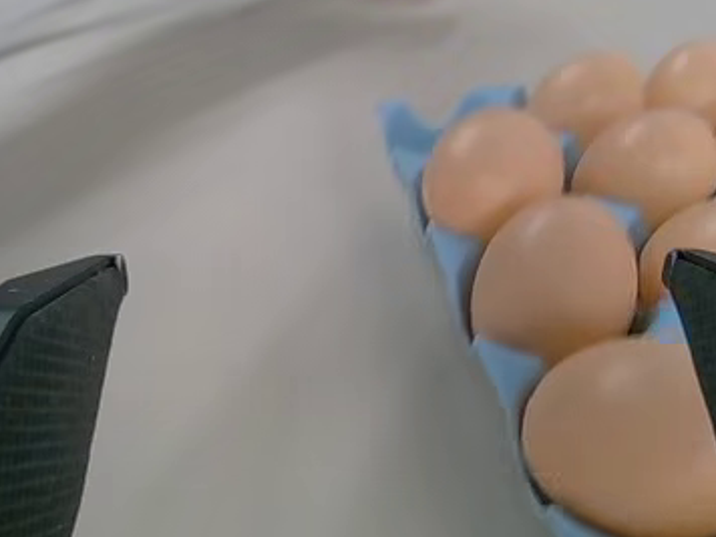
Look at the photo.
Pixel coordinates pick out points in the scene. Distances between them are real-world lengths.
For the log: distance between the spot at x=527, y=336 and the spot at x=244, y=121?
19.8 cm
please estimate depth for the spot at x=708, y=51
28.7 cm
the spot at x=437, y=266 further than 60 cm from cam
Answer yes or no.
No
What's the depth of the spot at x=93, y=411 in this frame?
9.2 cm
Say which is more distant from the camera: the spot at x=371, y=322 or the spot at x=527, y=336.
The spot at x=371, y=322
